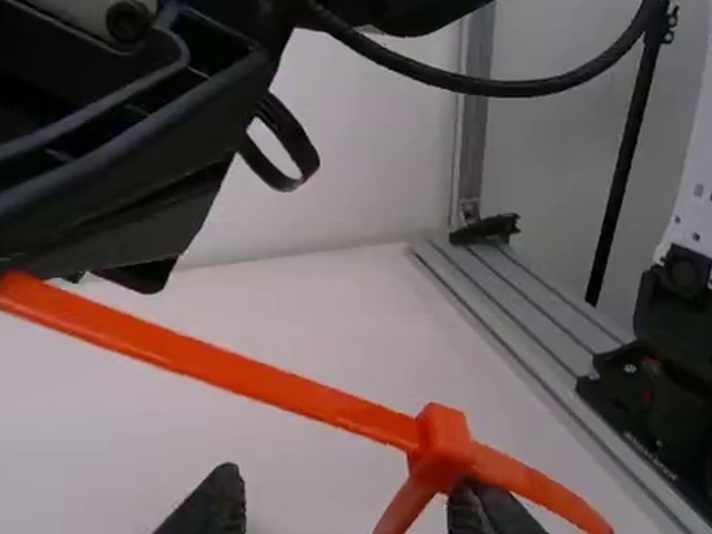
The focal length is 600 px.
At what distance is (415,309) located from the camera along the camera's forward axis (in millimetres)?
765

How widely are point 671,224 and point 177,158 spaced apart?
39.0cm

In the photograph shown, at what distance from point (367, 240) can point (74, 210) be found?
0.87 meters

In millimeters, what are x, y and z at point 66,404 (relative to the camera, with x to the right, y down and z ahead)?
(-292, 138, 594)

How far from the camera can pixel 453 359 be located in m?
0.66

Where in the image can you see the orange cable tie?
(301, 392)

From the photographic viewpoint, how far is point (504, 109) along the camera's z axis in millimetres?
898

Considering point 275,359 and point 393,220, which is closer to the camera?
point 275,359

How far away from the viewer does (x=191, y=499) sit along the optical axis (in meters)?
0.08

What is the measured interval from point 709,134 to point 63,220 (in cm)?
38.9

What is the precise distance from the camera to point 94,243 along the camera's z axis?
0.285ft

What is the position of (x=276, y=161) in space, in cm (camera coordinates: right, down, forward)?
(-11.3, -14.9, 85.2)

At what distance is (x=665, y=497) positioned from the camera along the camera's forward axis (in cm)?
45.2

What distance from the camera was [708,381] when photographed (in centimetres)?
41.4

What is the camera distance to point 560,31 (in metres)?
0.87

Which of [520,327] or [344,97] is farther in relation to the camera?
[344,97]

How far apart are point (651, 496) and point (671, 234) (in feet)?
0.69

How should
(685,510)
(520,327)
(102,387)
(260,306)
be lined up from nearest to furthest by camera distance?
(685,510)
(102,387)
(520,327)
(260,306)
